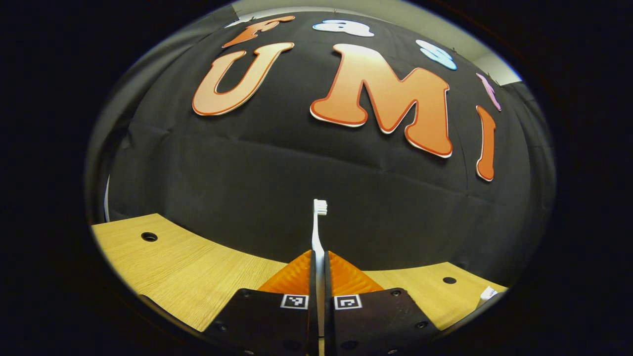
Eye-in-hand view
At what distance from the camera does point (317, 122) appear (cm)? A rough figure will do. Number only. 32
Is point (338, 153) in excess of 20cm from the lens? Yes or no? yes
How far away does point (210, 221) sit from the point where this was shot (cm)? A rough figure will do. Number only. 34
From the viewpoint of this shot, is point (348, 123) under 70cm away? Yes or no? yes
